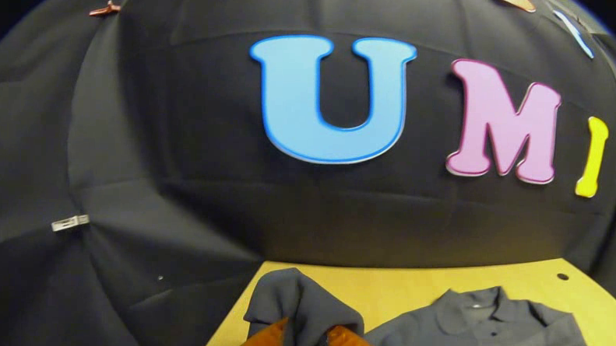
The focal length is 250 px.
(1) Range to the point at column 453, row 333? Measure in m. Use a full sentence.
Solution: The point at column 453, row 333 is at a depth of 0.327 m.
(2) What distance separates the yellow counter at column 401, row 287 from the point at column 198, row 225? Measure in m. Use a full sentence.
Solution: Between the yellow counter at column 401, row 287 and the point at column 198, row 225, the distance is 0.545 m.
(3) Depth reading at the yellow counter at column 401, row 287? Measure in m. Use a full sentence.
Solution: By my estimate, the yellow counter at column 401, row 287 is 0.527 m from the camera.
(4) depth of the point at column 198, row 225
Measure in m. Use a full sentence.
Solution: The point at column 198, row 225 appears at a camera distance of 0.576 m.
(5) Need depth of the point at column 334, row 183 from the camera. Measure in m. Use a full sentence.
Solution: Along the camera's viewing axis, the point at column 334, row 183 is 0.525 m out.
